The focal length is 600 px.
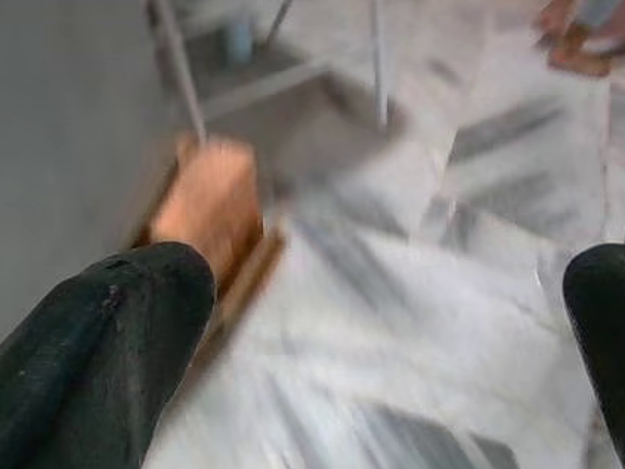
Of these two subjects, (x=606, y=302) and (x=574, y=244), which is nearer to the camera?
(x=606, y=302)

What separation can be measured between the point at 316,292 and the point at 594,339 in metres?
0.870

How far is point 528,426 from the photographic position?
0.835m

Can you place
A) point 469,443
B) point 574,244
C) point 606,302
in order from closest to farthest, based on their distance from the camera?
point 606,302, point 469,443, point 574,244

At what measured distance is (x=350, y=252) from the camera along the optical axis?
1009 mm

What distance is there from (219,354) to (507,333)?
1.455 feet

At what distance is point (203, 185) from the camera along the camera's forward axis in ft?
2.787

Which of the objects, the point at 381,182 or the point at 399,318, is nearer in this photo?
the point at 399,318

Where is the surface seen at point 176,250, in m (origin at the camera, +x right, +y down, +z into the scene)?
(-0.021, 0.003, 0.093)

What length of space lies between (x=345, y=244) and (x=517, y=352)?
1.072 ft

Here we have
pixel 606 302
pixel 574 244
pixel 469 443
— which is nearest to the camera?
pixel 606 302

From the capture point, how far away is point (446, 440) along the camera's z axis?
82.0 cm

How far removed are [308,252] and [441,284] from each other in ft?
0.743

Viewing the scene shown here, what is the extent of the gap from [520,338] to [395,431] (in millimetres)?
255

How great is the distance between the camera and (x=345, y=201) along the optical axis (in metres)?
1.082

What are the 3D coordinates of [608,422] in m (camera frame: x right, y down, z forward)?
(0.045, 0.029, 0.090)

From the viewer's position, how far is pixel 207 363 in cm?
87.6

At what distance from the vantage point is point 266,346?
89.7cm

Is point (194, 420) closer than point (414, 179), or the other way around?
point (194, 420)

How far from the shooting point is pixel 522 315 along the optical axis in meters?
0.944

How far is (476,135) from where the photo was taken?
3.999ft

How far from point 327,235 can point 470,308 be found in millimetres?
267

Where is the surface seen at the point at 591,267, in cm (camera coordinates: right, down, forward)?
(4.5, 0.5, 9.4)
